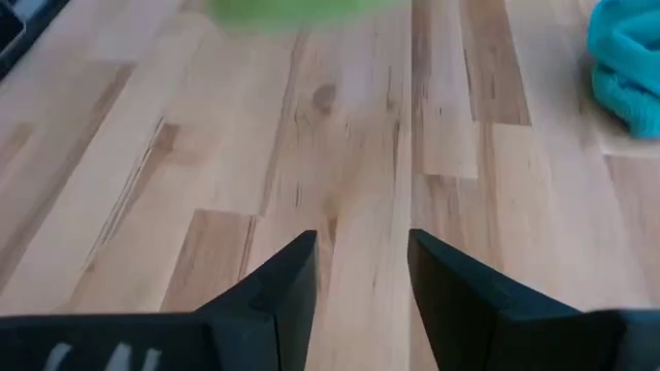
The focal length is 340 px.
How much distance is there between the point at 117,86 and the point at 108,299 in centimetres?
16.4

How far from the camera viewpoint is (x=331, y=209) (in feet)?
0.673

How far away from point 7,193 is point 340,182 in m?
0.209

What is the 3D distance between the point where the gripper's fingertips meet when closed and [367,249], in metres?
0.086

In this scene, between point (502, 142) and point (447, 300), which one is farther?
point (502, 142)

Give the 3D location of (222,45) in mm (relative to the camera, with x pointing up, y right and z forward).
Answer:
(117, -92, 278)

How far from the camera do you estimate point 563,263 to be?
190 mm

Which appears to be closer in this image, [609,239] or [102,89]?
[609,239]

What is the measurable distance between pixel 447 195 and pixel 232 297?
17.4 centimetres

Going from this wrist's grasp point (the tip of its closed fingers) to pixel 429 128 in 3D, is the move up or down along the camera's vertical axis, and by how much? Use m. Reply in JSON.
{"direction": "up", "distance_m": 0.060}

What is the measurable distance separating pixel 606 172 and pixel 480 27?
0.523ft

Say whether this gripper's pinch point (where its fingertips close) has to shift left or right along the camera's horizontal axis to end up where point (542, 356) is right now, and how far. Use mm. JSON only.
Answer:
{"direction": "right", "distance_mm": 20}

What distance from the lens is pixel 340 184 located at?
21.4 cm

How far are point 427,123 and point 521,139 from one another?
66 mm

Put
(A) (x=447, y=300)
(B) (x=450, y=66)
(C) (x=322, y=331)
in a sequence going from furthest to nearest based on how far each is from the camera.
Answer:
(B) (x=450, y=66)
(C) (x=322, y=331)
(A) (x=447, y=300)

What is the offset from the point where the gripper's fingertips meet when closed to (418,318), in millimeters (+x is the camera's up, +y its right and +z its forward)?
(-51, 34, 66)

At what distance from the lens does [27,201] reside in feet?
0.673

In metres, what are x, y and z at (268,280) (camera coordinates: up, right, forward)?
(-0.020, -0.014, 0.071)

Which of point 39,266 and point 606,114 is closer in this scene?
point 39,266

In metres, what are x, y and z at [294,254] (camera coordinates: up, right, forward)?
(-0.017, -0.010, 0.086)

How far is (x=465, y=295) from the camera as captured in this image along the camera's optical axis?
6.9cm

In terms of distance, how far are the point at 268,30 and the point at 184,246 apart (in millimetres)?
197

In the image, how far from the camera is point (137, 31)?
286 mm

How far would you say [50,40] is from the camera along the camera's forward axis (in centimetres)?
27.8

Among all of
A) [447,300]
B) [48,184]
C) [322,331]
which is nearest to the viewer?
[447,300]

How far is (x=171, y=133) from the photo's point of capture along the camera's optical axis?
0.762ft

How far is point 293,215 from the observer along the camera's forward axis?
0.666ft
